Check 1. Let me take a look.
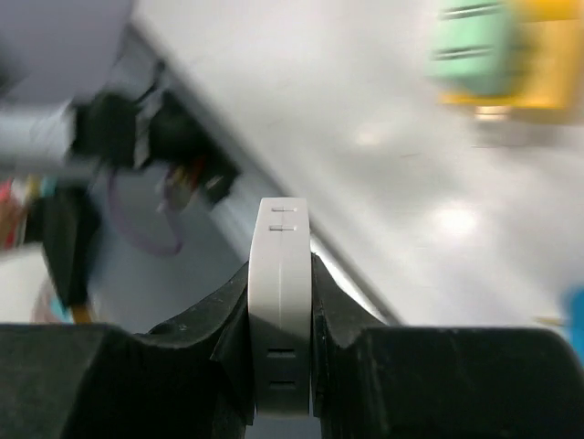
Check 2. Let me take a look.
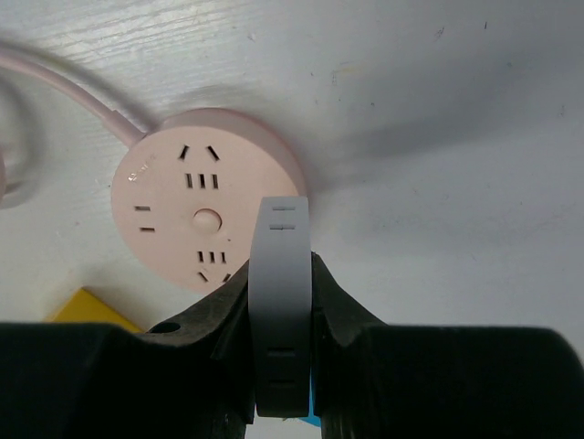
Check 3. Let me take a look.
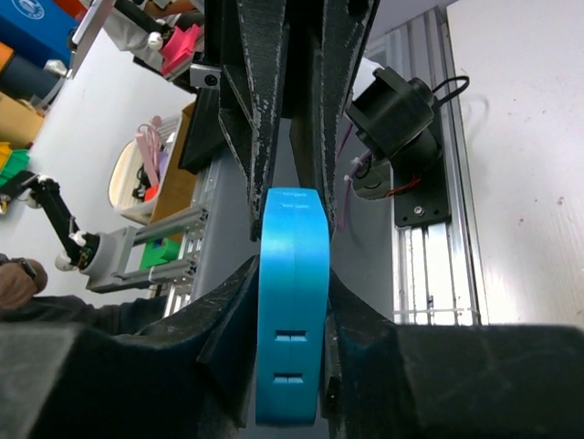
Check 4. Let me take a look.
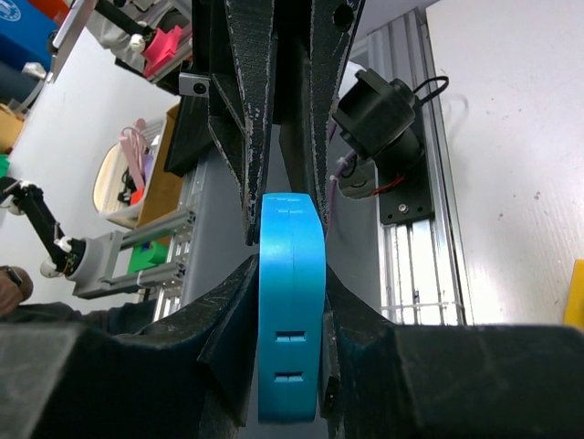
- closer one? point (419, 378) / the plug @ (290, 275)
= point (419, 378)
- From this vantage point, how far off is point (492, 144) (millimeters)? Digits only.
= 438
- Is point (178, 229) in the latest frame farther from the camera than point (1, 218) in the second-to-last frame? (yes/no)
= no
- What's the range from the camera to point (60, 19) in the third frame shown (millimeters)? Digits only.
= 2140
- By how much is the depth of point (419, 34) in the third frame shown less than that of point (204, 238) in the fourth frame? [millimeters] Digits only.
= 128
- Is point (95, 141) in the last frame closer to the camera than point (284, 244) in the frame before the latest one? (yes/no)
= no
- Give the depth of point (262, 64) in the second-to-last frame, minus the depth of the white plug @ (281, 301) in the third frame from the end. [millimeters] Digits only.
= 28
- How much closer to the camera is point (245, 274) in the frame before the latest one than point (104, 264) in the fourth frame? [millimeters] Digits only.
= 739
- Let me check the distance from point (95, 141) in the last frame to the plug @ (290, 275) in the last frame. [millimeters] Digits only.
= 1850
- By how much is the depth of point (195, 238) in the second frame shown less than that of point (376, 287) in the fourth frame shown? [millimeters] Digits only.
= 268
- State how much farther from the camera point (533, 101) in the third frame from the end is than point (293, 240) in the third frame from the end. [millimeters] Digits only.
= 66
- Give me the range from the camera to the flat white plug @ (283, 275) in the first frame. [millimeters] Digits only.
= 101
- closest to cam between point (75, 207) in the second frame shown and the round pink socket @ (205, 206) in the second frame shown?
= round pink socket @ (205, 206) in the second frame shown
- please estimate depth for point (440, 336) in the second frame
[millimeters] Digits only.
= 34
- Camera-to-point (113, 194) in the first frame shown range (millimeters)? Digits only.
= 682
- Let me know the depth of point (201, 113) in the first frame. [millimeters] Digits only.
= 478
